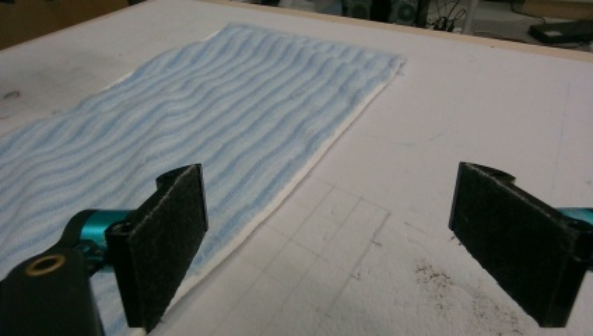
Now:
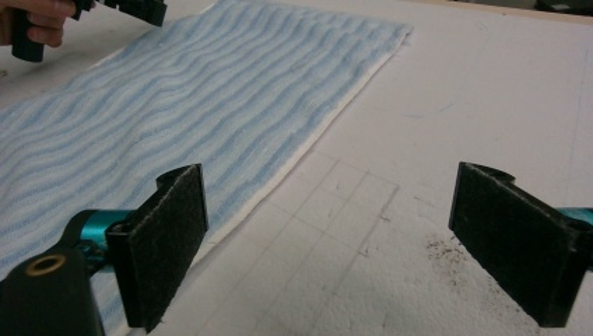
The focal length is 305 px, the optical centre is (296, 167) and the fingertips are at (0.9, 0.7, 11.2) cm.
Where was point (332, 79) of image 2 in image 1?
[330, 107]
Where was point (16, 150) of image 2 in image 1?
[27, 170]
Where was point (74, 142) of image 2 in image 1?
[83, 163]
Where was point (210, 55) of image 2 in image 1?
[214, 81]
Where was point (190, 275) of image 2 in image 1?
[191, 295]
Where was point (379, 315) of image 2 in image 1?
out of view
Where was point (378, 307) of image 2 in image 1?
[368, 329]
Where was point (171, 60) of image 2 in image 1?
[177, 85]
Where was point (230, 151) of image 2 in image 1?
[231, 175]
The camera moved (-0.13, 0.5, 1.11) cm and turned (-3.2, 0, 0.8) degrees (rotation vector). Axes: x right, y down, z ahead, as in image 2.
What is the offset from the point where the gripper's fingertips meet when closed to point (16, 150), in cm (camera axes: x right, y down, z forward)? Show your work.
Same point in image 1: (27, 170)
Lens distortion: small
With the camera's turn undone = (27, 170) rotated by (3.2, 0, -0.8) degrees = (27, 157)
Disparity in x = 27 - 16 = 11 px
Pixels from centre = 27 - 296 = -269 px
Depth = (focal length * move right - pixels from centre * move ahead) / disparity = (305 * (-0.13) - (-269) * 1.11) / 11 = (-39.65 - (-298.59)) / 11 = 258.94 / 11 = 23.5 cm
Right of the camera ~ -21.8 cm
Down from the camera ~ -1.3 cm
Offset = (right, down, depth) - fingertips = (-21.8, -1.3, 23.5) - (0.9, 0.7, 11.2) = (-22.7, -2.0, 12.3) cm
Would the fingertips close on that exact spot? no
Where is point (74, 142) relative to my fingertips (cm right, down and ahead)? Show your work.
Same point in image 1: (83, 163)
Lens distortion: small
With the camera's turn undone = (83, 163) rotated by (3.2, 0, -0.8) degrees = (82, 149)
Disparity in x = 82 - 74 = 8 px, too small to triangulate
Estimated depth ~ 22.7 cm
Right of the camera = (x - centre x) * depth / focal length = (74 - 296) * 22.7 / 305 = -16.5 cm
Down from the camera = (y - centre y) * depth / focal length = (142 - 167) * 22.7 / 305 = -1.9 cm
Offset = (right, down, depth) - fingertips = (-16.5, -1.9, 22.7) - (0.9, 0.7, 11.2) = (-17.4, -2.6, 11.5) cm
Would the fingertips close on that exact spot? no
